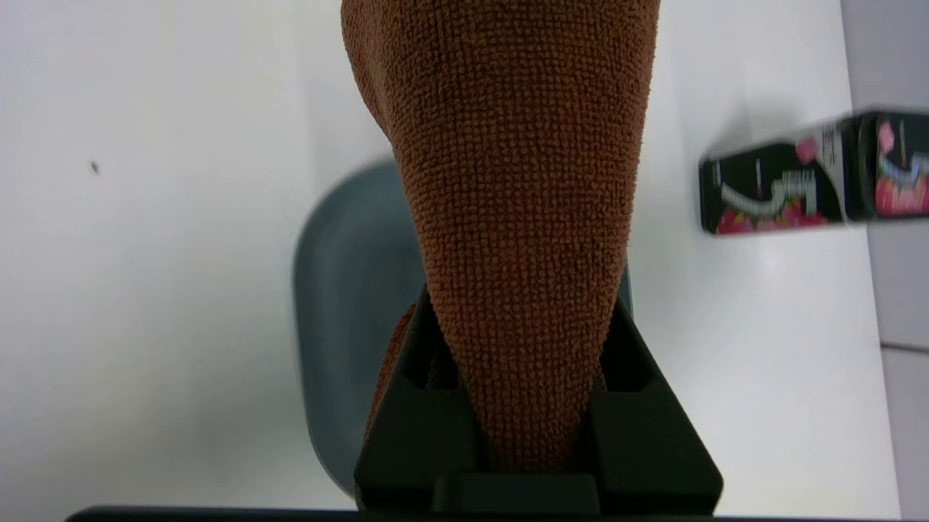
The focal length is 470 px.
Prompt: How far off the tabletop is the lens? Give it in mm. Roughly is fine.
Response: 202 millimeters

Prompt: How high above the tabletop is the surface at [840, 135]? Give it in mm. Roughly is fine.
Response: 77 millimeters

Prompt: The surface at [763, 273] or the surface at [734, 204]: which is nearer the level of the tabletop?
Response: the surface at [763, 273]

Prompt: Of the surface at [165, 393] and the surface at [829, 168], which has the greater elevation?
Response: the surface at [829, 168]

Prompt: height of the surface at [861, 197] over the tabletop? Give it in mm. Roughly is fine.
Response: 82 millimeters

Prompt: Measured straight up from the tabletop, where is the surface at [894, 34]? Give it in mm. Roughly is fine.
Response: 18 millimeters

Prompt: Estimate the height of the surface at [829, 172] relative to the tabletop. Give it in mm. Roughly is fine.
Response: 72 millimeters

